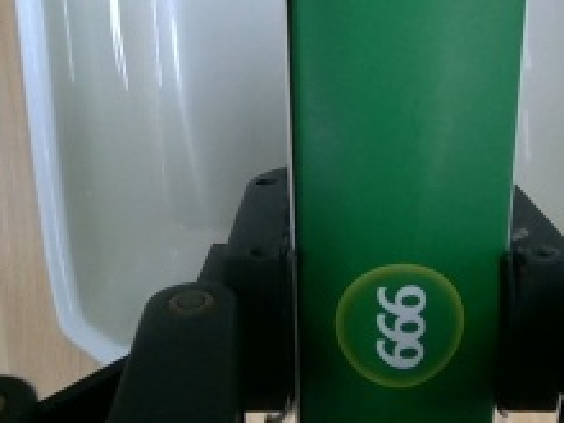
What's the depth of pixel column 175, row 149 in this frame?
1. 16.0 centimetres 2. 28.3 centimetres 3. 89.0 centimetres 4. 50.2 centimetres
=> 2.
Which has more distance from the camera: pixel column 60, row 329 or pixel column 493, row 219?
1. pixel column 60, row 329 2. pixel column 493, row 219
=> 1.
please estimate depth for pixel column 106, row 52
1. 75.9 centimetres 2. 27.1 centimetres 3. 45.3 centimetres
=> 2.
